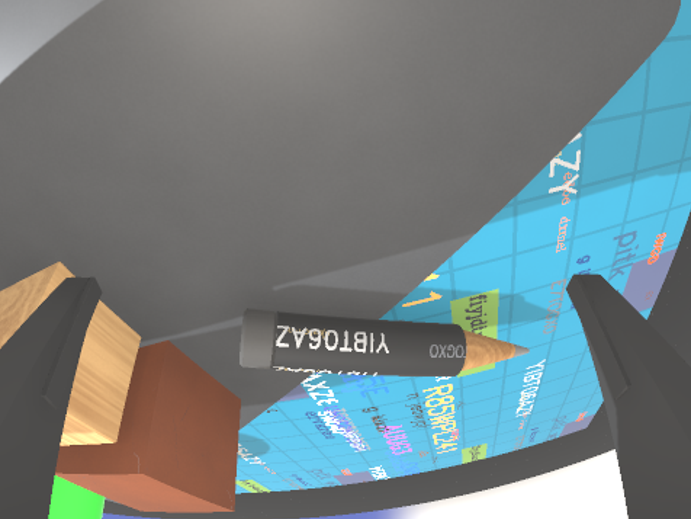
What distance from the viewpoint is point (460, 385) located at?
7.41 inches

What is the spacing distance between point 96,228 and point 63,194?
14 mm

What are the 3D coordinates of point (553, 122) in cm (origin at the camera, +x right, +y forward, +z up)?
(5.2, 9.4, 3.3)

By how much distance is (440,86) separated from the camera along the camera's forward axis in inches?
3.39

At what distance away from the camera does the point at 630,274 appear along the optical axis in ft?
0.468

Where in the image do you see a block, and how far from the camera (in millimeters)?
[164, 441], 123 millimeters

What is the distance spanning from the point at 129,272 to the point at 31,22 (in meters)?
0.077

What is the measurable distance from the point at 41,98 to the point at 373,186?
84 mm

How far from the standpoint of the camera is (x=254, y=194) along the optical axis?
0.336 feet

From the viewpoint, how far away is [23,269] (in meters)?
0.114

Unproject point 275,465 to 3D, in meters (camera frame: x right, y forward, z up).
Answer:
(-0.044, 0.253, -0.134)

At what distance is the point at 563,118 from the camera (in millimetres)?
93

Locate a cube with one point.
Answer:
[95,367]

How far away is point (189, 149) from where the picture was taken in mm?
92

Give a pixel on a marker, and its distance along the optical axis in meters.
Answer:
(365, 345), 0.128 meters

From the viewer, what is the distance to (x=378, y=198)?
107mm

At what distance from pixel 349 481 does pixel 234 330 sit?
0.684ft
